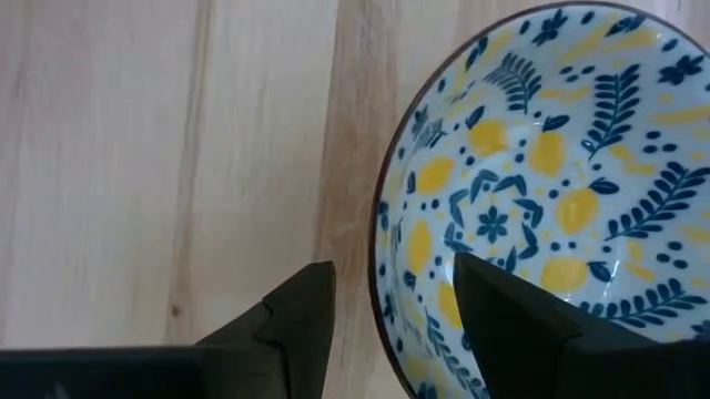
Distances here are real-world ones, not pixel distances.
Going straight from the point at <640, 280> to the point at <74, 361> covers 16 centimeters.
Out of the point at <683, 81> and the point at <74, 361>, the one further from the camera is the point at <683, 81>.
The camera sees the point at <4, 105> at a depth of 12 centimeters.
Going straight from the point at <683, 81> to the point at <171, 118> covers 17 centimeters.
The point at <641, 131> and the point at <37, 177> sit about 21 centimeters from each other.
